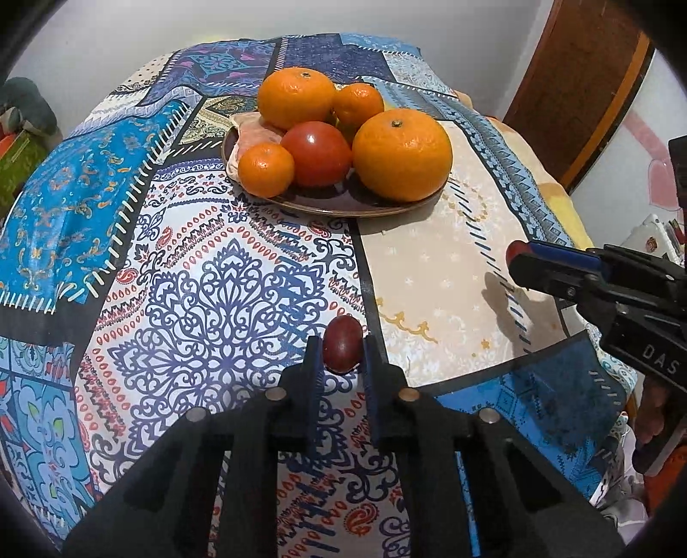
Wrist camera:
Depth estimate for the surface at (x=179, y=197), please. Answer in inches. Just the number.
6.3

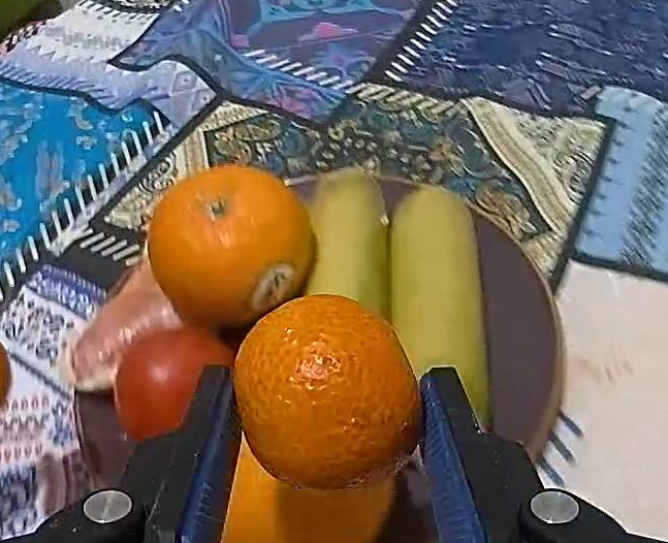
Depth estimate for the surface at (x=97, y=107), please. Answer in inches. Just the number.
15.9

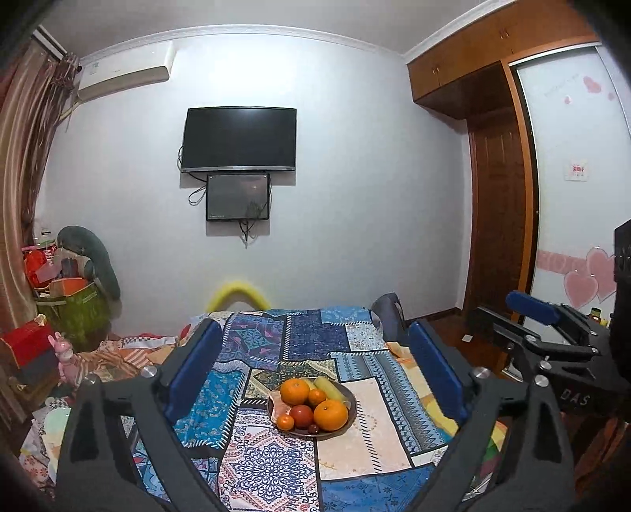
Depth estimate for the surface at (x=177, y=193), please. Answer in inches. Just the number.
51.5

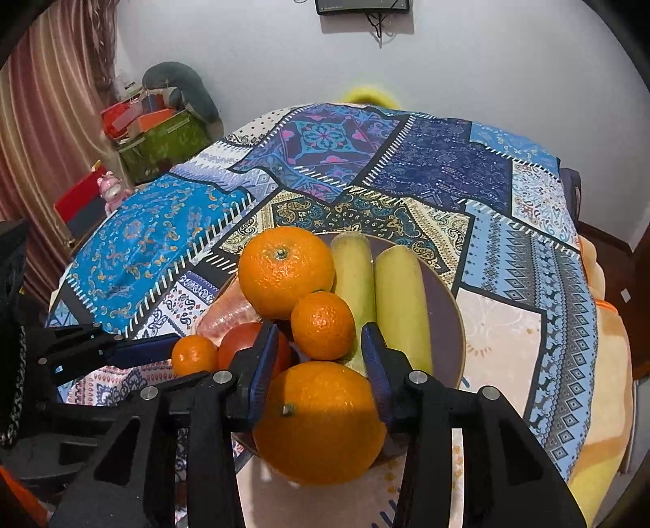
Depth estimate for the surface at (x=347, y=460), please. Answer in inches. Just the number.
3.2

